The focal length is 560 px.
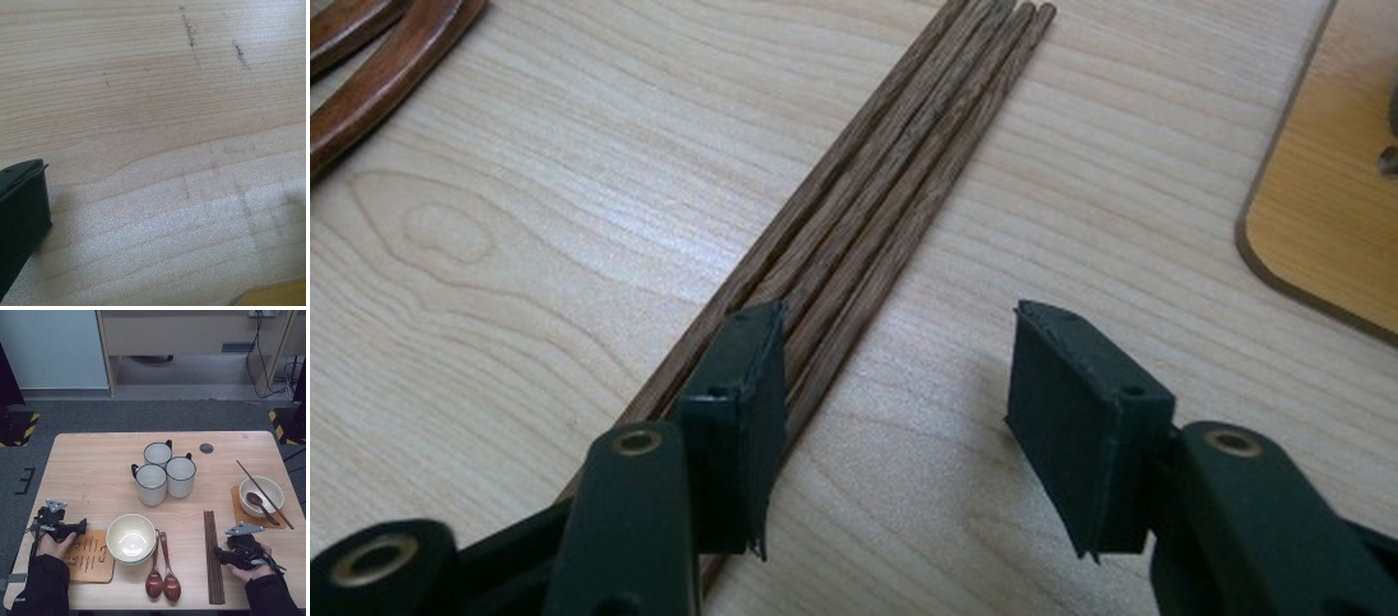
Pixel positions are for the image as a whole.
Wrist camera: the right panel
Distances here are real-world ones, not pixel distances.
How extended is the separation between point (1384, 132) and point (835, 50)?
0.448 ft

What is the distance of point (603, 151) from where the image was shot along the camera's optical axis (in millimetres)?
139

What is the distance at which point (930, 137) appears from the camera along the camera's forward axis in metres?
0.13

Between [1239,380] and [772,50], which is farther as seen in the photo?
[772,50]

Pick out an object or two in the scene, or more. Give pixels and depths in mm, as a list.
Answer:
- desk (503, 258): 128 mm

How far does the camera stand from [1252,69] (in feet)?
0.48

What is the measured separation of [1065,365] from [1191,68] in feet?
0.38

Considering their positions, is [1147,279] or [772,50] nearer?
[1147,279]

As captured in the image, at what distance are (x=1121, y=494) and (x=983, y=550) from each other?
43 millimetres

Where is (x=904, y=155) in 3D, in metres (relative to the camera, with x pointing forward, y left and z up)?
(0.132, -0.013, 0.037)

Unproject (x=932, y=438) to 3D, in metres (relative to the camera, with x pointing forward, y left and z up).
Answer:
(0.112, -0.016, -0.026)

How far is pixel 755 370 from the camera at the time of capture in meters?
0.07

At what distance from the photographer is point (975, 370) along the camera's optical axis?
0.385ft

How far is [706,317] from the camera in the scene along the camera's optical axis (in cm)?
11.8

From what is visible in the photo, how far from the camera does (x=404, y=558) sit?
0.05m

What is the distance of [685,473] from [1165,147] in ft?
0.45

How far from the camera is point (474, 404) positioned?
11.6 centimetres

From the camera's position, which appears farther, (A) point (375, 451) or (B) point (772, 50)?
(B) point (772, 50)
